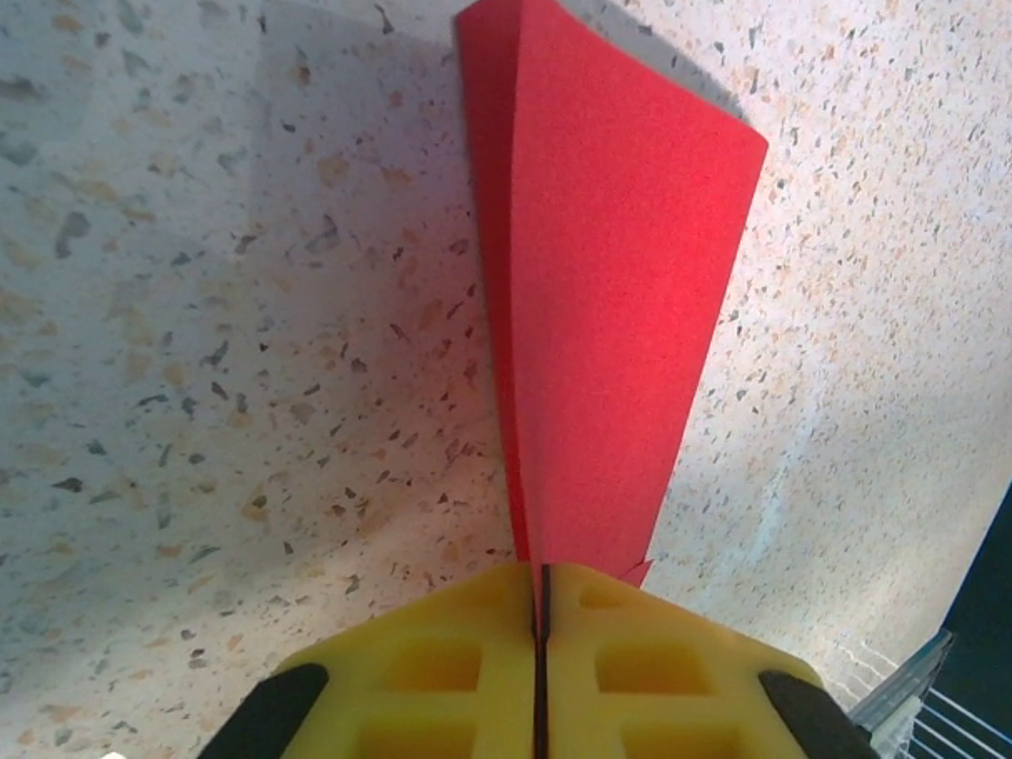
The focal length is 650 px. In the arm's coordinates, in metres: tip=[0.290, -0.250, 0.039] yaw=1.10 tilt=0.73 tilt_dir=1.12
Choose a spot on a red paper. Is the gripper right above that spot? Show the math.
Red paper: at (617, 182)
Where the gripper would land: (431, 499)
Offset right in the image ≈ 0.040 m
Offset up in the image ≈ 0.049 m
Image right, in the arm's axes = (cos(yaw), sin(yaw)) = (cos(1.10), sin(1.10)) = (0.454, 0.891)
Image up, in the arm's axes = (-sin(yaw), cos(yaw)) = (-0.891, 0.454)
Move = offset right × image right + offset up × image up = 0.040 × (0.454, 0.891) + 0.049 × (-0.891, 0.454) = (-0.025, 0.058) m
Target = tip + move = (0.290, -0.250) + (-0.025, 0.058) = (0.265, -0.192) m
Length of the move = √((-0.025)² + 0.058²) = 0.063 m
Lined up (within 0.02 m)? 0.063 ≥ 0.02, so no
